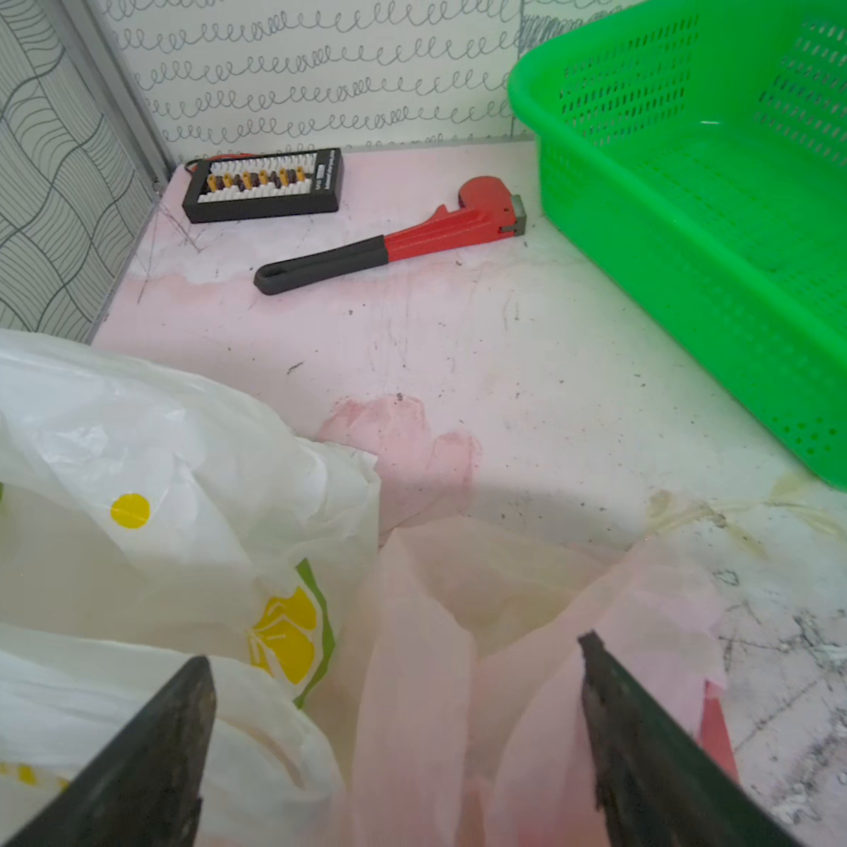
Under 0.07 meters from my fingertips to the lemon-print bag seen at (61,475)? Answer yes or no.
No
